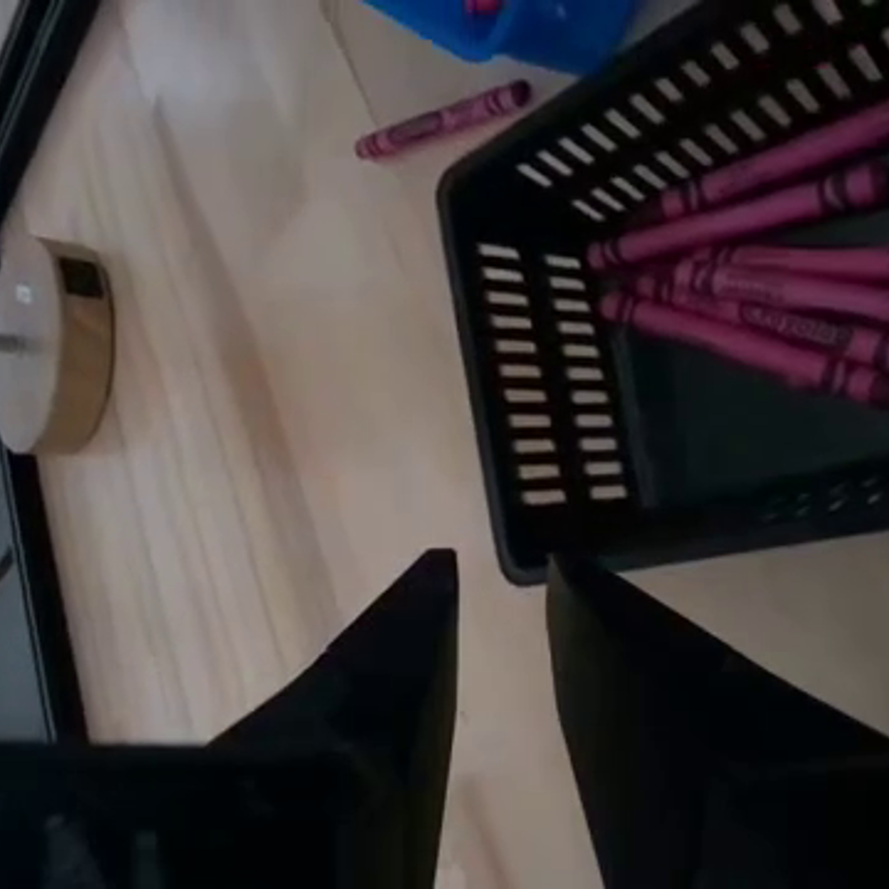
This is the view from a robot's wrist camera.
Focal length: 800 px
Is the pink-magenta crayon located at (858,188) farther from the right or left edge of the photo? Left
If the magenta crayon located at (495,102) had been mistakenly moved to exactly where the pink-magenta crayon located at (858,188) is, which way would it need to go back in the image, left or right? Left
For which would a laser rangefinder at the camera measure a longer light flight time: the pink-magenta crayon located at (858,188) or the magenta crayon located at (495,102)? The magenta crayon
